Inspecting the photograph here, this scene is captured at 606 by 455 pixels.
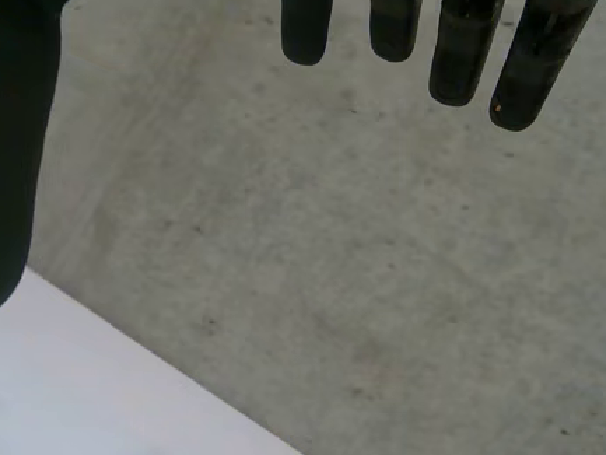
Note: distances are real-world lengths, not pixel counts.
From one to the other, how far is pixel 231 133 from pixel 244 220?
10.6cm

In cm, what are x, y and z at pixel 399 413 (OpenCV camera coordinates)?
(12.0, 23.1, 67.8)

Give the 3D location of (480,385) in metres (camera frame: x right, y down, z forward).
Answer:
(0.215, 0.192, 0.667)

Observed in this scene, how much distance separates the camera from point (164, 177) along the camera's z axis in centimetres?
68.4

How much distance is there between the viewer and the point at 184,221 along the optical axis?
26.98 inches

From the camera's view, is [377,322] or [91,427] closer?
[91,427]

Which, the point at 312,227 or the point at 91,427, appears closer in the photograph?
the point at 91,427

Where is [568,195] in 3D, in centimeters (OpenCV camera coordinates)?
(30.5, -3.7, 64.2)

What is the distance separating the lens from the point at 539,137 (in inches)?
25.25

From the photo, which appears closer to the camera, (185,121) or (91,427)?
(91,427)

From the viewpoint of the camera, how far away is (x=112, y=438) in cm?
49.4

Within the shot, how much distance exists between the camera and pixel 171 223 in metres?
0.687

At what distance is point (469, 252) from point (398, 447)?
0.258m

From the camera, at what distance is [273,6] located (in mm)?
657

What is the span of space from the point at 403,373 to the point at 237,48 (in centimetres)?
44.1

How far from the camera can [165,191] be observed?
684mm

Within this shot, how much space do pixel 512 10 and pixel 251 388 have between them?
540 mm

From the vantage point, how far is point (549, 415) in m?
0.662

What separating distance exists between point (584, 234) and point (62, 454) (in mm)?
588

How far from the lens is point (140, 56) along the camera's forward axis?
0.675 m

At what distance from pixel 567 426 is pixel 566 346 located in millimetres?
99
